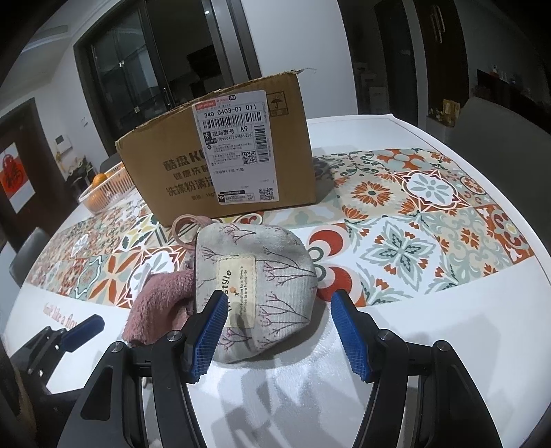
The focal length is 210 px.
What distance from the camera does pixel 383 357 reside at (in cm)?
6.4

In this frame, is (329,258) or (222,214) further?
(222,214)

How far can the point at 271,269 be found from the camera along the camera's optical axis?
13.1cm

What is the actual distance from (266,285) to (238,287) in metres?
0.019

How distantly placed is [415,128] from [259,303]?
1.781 ft

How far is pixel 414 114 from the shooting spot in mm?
1990

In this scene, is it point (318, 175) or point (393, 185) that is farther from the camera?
point (318, 175)

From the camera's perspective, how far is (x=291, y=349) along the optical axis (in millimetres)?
135

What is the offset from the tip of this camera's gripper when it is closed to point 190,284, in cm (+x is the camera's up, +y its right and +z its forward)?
(0.2, -6.6, 1.6)

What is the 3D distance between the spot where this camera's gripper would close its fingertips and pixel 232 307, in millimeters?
32

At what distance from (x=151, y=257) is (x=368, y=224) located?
0.887ft

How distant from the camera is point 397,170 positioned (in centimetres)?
27.3

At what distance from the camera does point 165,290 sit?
13.3 cm

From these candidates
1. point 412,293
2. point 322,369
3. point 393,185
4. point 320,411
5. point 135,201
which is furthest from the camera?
point 135,201

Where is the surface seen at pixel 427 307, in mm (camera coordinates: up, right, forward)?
(-54, 115, 129)

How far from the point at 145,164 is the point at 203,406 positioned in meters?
0.258

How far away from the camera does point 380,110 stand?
264.9 cm

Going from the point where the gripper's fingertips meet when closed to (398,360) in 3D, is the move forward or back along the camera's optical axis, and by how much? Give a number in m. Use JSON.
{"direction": "back", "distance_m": 0.071}

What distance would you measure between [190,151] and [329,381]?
0.796 ft

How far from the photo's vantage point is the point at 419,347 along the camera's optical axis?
0.066 m

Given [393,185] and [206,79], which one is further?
[206,79]

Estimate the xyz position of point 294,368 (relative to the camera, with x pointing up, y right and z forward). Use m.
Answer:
(-0.089, 0.011, 0.124)

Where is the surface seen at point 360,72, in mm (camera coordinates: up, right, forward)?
(2603, 1284, 2410)

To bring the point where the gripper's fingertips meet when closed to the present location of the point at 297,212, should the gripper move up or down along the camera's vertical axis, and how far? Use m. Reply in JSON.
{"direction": "up", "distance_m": 0.066}

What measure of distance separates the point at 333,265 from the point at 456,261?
123 millimetres

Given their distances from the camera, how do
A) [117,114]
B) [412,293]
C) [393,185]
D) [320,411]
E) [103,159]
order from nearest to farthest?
[320,411], [412,293], [393,185], [117,114], [103,159]

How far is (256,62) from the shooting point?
1.015 meters
